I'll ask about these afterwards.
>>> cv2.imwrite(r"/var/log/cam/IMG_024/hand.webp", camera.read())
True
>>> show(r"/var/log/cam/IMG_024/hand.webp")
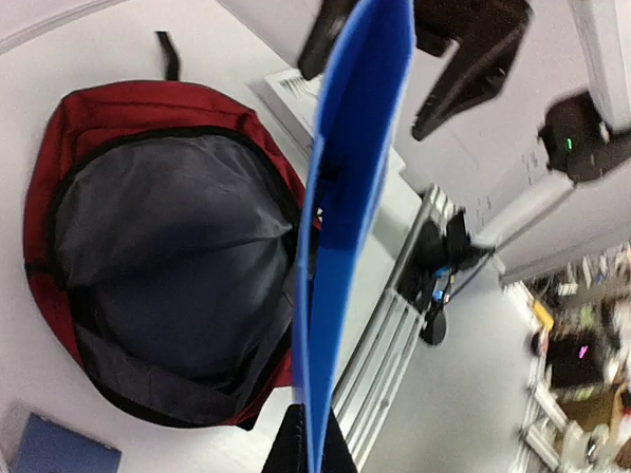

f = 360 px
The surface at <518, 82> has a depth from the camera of 520 mm.
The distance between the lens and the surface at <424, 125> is 169 mm.
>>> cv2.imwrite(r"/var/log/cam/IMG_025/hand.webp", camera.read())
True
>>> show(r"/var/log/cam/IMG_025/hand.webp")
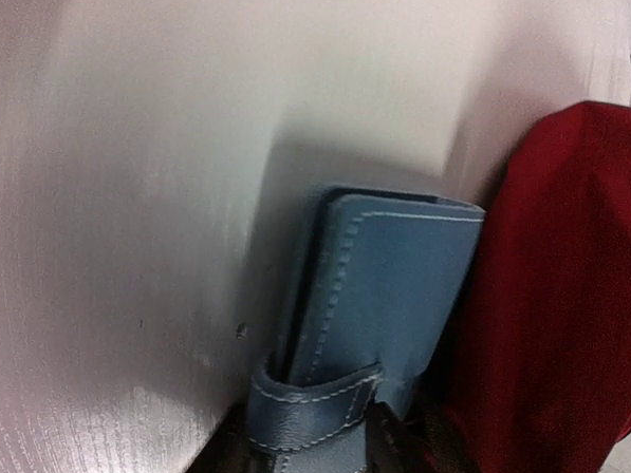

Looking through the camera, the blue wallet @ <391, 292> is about 83 mm away.
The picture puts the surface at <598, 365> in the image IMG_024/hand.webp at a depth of 1918 mm.
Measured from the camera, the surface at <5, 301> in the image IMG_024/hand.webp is 281 mm away.
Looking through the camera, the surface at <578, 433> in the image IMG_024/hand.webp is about 726 mm away.
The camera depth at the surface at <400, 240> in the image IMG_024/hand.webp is 664 mm.
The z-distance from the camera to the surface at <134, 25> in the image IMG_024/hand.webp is 500 mm.
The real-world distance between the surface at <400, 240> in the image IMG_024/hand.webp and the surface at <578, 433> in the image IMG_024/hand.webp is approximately 810 mm.
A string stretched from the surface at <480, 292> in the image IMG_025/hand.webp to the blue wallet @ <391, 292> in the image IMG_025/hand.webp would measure 56 mm.
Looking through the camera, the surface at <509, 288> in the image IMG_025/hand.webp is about 113 mm away.
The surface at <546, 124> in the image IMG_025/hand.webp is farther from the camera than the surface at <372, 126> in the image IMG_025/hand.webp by 42 mm.
